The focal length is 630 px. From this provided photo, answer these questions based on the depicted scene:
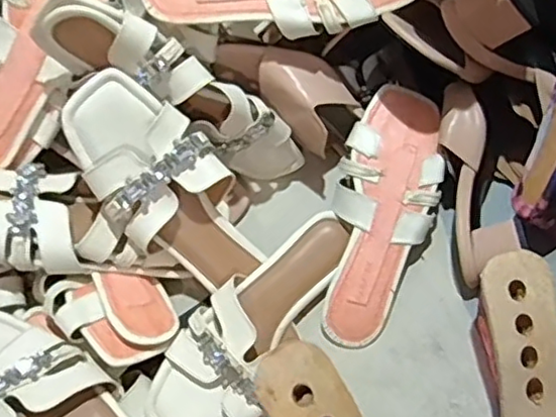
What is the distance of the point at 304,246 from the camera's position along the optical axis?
2.003ft

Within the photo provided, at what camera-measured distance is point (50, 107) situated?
608mm

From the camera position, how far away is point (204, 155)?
55.6cm

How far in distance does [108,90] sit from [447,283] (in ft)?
1.115

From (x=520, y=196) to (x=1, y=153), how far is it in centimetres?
46.0

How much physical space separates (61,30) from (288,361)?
0.307 metres

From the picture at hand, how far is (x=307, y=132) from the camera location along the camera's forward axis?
0.607 metres

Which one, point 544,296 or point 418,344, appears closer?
point 544,296

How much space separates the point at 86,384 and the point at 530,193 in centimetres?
40.7

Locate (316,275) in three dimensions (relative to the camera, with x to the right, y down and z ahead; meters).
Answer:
(0.038, 0.064, 0.608)

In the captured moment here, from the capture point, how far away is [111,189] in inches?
21.85

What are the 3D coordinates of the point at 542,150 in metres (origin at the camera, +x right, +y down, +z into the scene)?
(0.230, -0.051, 0.524)

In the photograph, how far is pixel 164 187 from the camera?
55.6 cm

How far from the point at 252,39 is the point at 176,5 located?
0.080 meters

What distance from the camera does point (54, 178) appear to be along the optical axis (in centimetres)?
60.0

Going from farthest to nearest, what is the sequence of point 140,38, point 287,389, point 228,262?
1. point 228,262
2. point 140,38
3. point 287,389

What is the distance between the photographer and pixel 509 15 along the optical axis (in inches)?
19.62

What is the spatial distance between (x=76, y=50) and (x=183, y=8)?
90 millimetres

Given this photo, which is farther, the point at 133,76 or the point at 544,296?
the point at 133,76

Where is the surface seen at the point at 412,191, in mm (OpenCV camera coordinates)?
(125, -16, 579)

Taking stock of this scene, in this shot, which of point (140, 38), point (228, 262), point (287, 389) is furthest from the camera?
point (228, 262)

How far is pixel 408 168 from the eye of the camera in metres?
0.584

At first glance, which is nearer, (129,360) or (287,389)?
(287,389)
